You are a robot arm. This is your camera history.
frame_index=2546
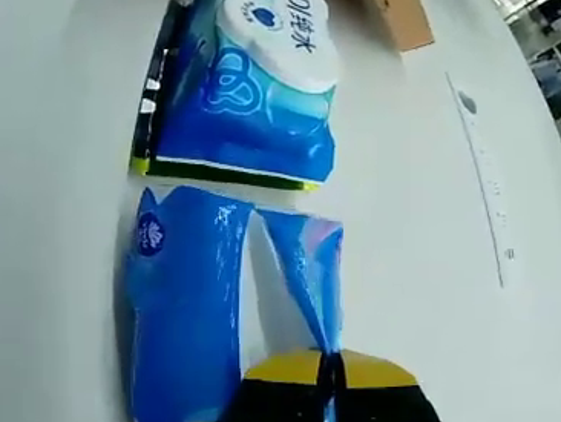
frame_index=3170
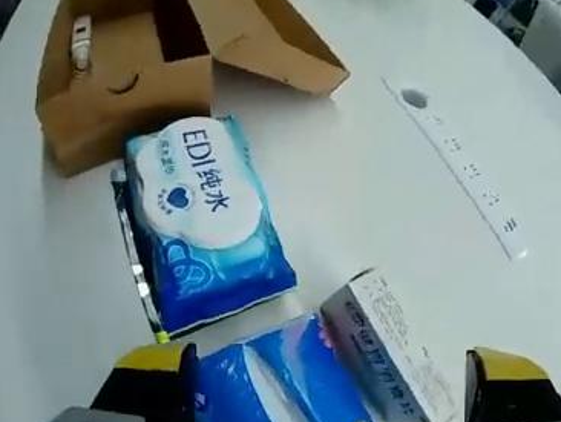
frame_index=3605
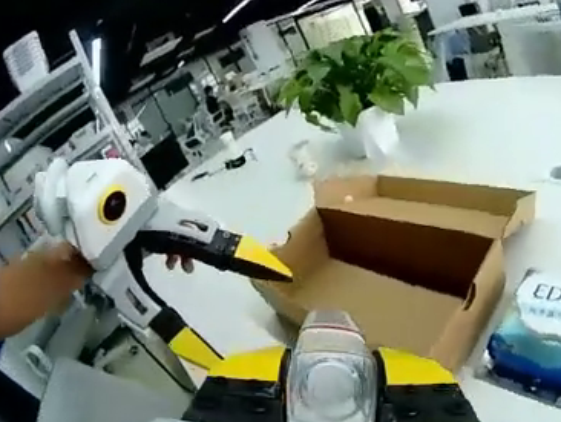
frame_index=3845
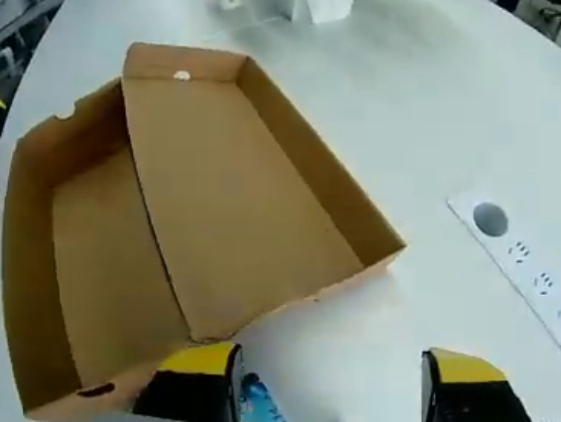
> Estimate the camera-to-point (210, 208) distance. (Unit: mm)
234 mm.
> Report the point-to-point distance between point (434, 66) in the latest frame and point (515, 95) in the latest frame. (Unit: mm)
140 mm.
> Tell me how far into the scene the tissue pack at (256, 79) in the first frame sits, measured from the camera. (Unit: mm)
140 mm.
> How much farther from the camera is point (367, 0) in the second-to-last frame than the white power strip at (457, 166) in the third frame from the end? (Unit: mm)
4533 mm.
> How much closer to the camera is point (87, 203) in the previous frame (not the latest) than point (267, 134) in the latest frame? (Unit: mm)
151 mm.
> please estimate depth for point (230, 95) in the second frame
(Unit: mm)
338 mm.
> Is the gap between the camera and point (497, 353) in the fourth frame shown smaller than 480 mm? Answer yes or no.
Yes.
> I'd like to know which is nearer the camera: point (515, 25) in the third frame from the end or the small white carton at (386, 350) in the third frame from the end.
The small white carton at (386, 350) in the third frame from the end.
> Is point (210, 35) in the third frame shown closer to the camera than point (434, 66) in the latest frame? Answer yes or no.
No.
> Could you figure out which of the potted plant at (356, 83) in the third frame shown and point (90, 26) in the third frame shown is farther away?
Point (90, 26) in the third frame shown.
